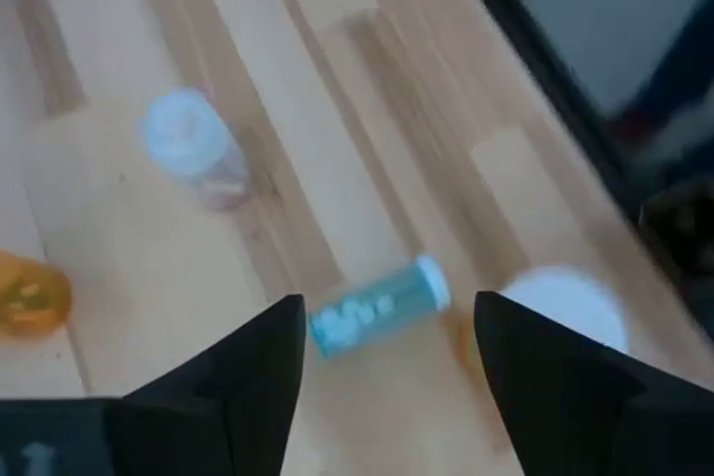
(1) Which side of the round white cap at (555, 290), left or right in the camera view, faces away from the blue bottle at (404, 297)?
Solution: right
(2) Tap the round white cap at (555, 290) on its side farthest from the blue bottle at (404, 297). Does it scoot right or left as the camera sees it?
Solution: left
